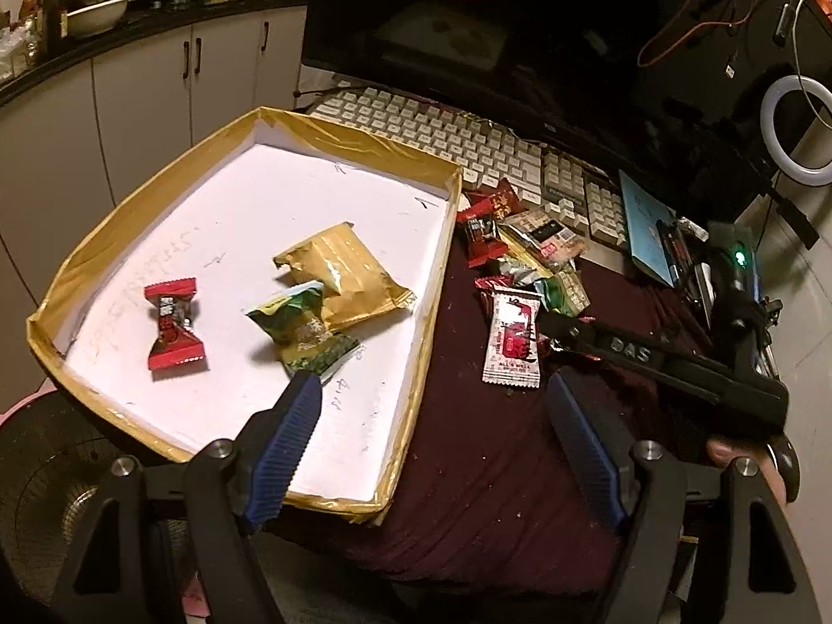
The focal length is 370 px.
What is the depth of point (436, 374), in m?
0.229
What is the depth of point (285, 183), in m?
0.309
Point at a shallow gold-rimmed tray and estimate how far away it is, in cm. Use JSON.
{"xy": [353, 141], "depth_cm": 34.0}
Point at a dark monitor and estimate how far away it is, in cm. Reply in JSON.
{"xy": [527, 6], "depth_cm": 32.6}
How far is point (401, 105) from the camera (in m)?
0.421
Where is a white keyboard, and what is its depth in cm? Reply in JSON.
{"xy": [437, 138], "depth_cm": 40.1}
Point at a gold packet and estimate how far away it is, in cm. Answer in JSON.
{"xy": [341, 276], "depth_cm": 21.8}
